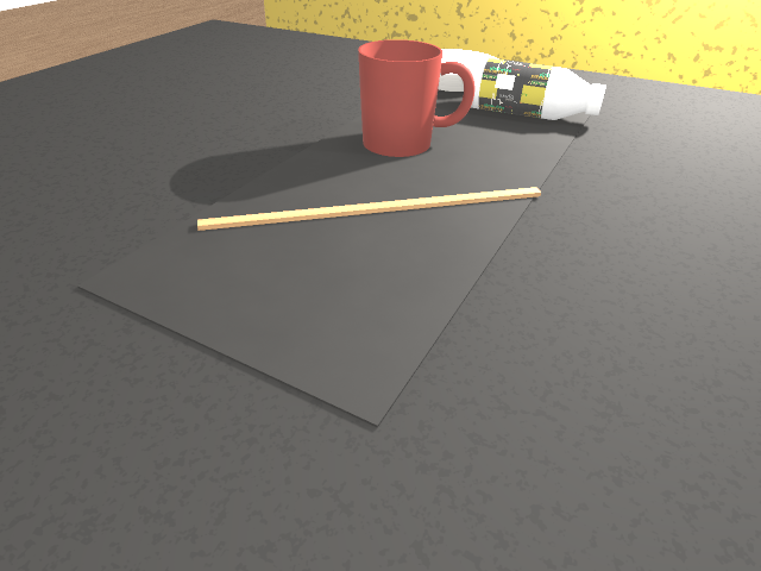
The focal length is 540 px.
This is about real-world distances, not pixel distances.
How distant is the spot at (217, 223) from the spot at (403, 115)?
Roughly 18.9 centimeters.

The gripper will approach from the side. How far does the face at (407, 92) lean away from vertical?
Roughly 3°.

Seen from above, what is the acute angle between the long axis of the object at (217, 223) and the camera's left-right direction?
Roughly 13°.

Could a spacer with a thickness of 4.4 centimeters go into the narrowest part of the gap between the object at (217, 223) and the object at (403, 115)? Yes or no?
Yes.

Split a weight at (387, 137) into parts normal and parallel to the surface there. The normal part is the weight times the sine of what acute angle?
Roughly 3°.

